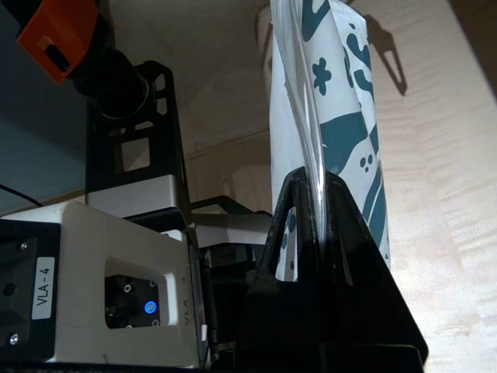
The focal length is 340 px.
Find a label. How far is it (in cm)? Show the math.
Pixel: (41, 307)
Opposite edges: (41, 318), (45, 256)
Size in pixels = sqrt((45 - 41)^2 + (318 - 256)^2) = 62 px
True size ≈ 4.0 cm
Depth = focal length * true size / size in pixels = 340 * 4.0 / 62 = 21.9 cm
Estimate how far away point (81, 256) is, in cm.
25.9
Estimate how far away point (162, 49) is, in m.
1.45
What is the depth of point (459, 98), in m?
0.31
